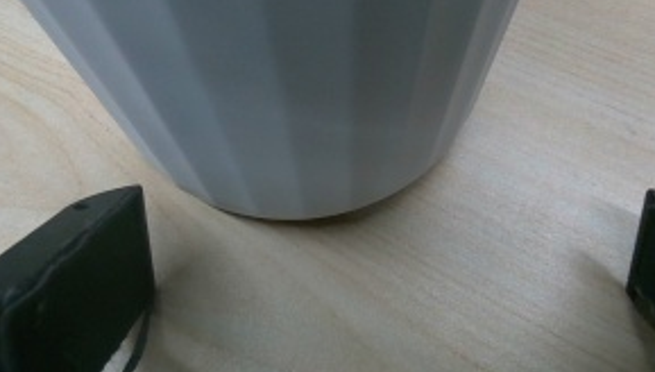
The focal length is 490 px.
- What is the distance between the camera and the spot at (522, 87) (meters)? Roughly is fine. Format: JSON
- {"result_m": 0.12}
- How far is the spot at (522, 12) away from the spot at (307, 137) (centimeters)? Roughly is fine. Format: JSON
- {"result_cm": 9}
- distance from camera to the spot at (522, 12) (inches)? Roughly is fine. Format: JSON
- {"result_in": 5}
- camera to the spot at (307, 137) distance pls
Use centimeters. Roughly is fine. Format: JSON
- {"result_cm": 7}
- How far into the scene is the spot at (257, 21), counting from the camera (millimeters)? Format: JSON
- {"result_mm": 53}
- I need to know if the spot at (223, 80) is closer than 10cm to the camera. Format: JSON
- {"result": true}
